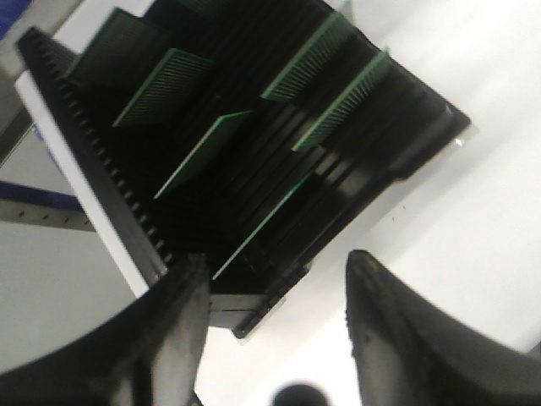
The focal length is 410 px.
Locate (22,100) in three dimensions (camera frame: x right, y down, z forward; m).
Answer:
(-0.294, -0.099, 0.493)

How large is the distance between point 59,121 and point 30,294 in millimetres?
1438

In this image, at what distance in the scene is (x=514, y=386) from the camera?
58 mm

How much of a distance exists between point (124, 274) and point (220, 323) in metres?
0.132

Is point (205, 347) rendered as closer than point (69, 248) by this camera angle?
Yes

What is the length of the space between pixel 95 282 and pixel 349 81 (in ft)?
4.264

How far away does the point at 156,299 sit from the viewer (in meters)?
0.091

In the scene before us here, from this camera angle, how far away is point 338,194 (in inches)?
9.96

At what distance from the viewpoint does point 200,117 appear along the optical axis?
1.021 feet

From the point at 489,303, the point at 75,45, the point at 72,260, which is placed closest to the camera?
the point at 489,303

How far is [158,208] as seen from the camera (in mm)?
243

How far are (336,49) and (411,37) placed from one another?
59mm

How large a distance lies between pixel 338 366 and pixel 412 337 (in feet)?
0.680

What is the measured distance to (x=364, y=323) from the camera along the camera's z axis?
98 millimetres

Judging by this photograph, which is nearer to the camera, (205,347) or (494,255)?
(494,255)

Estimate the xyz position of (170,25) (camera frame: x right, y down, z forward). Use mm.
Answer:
(-82, -128, 338)

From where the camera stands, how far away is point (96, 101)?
0.960 ft

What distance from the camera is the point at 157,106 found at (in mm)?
287

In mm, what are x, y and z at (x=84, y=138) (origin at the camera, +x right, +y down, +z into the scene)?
(-117, -29, 261)

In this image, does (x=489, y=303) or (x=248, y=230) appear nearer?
(x=489, y=303)

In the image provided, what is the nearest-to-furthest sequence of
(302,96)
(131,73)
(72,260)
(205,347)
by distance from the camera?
(302,96), (205,347), (131,73), (72,260)

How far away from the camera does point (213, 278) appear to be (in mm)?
231

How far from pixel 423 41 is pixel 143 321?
265mm
